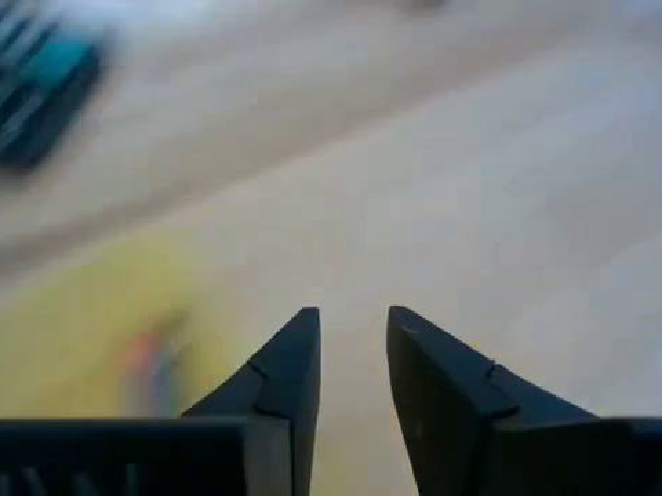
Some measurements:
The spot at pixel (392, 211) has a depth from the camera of 24.0 cm.
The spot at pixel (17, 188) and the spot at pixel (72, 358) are 9.7 cm apart.
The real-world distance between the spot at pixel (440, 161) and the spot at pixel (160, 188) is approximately 15.4 cm.
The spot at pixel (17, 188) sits 21.9 cm from the camera.
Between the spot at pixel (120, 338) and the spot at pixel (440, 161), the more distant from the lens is the spot at pixel (440, 161).
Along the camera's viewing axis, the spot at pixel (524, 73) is 29.1 cm out.
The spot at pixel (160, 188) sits 23.0 cm from the camera.
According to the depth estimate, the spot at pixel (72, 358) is 19.0 cm from the camera.
